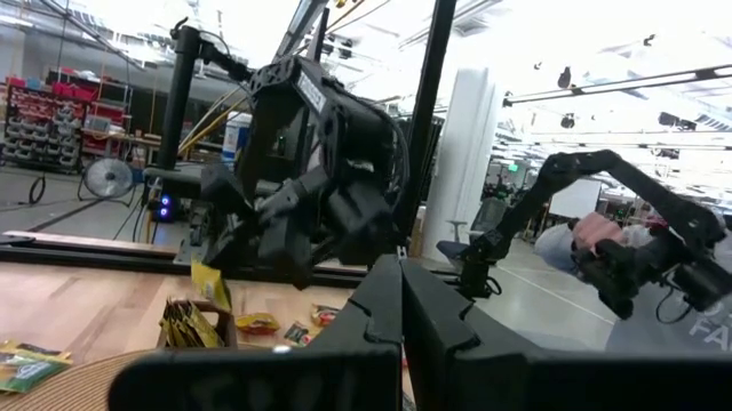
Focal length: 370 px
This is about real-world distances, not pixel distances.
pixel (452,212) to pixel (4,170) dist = 4.33 m
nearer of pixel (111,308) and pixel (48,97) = Pixel (111,308)
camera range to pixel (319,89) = 0.42 m
